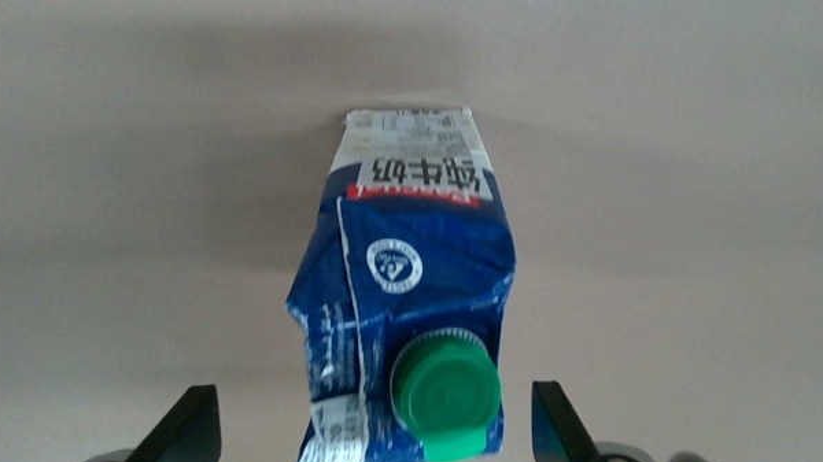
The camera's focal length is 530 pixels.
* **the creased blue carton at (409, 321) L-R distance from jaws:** Right: 1.0 centimeters
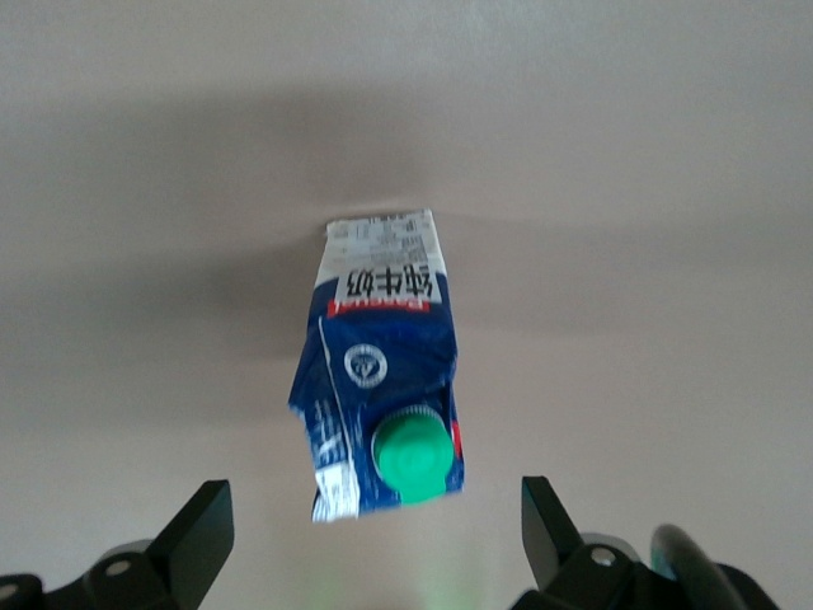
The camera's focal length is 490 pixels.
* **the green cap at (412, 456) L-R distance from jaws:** Right: 1.2 centimeters
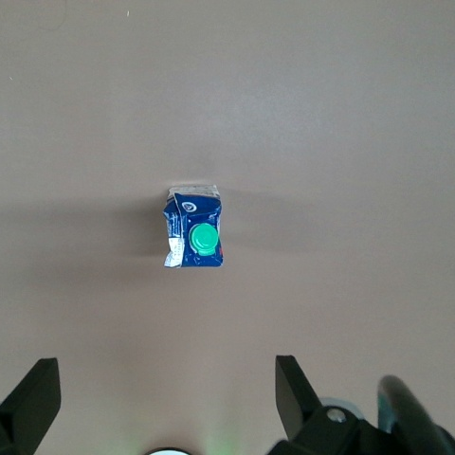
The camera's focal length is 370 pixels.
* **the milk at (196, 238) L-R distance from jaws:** Right: 1.8 centimeters
